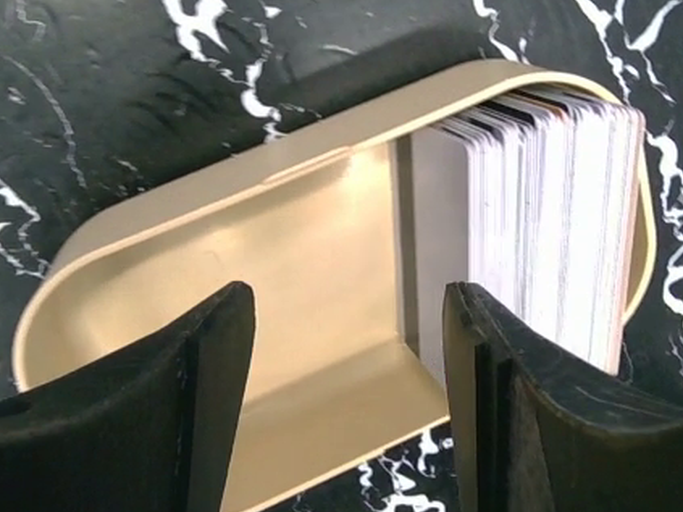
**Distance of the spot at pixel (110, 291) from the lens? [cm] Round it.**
approximately 21cm

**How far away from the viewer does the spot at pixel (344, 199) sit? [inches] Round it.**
approximately 8in

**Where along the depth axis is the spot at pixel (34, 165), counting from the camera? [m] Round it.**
approximately 0.19m

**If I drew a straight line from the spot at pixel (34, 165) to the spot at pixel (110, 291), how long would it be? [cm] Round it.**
approximately 5cm

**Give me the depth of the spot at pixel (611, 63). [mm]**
approximately 217mm

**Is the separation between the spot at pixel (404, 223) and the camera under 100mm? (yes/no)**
no

